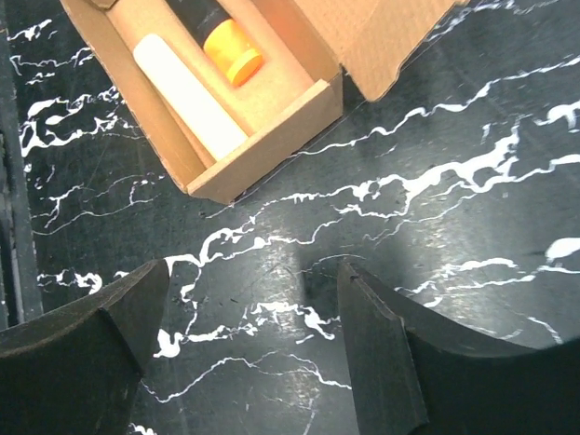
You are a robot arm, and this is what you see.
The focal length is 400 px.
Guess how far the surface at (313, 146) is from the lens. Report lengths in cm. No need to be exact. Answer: 25 cm.
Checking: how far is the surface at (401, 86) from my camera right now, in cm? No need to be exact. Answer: 24 cm.
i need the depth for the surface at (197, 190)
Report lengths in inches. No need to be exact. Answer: 8 in.
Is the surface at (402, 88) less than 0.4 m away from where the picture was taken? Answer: Yes.
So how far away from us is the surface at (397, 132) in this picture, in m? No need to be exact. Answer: 0.24 m.
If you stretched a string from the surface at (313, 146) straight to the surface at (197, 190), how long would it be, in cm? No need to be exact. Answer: 8 cm.
